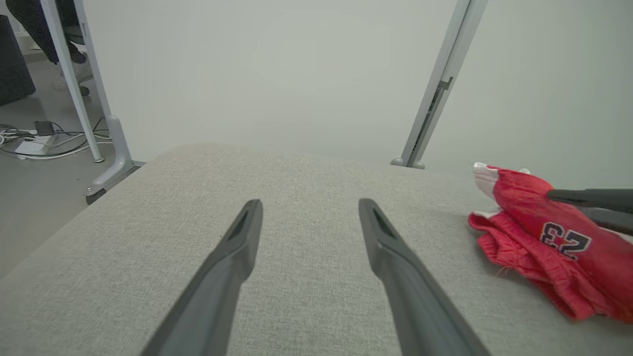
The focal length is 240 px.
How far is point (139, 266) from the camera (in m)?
0.215
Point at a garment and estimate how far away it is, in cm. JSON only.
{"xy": [543, 247], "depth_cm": 22.4}
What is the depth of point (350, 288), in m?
0.217
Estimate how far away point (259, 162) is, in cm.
40.2
